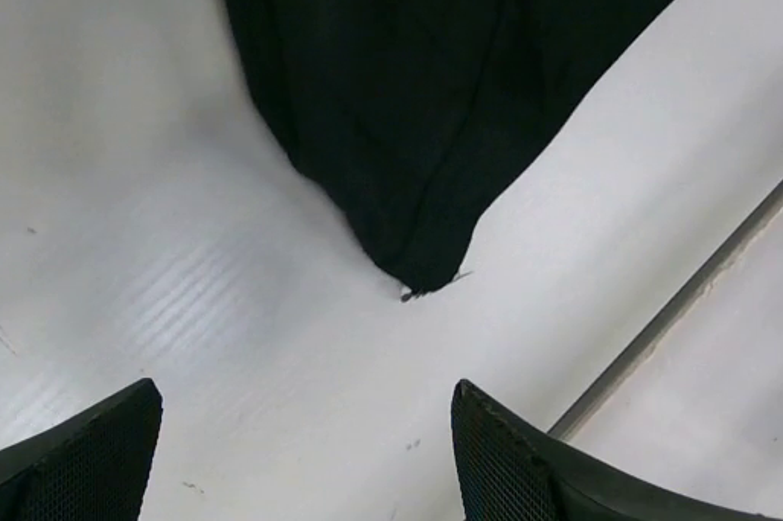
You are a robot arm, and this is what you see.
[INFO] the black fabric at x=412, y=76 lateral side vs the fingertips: Right
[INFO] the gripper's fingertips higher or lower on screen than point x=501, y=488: Higher
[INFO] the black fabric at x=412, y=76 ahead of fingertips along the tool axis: 13.5cm
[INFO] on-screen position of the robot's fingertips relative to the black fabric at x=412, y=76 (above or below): Below
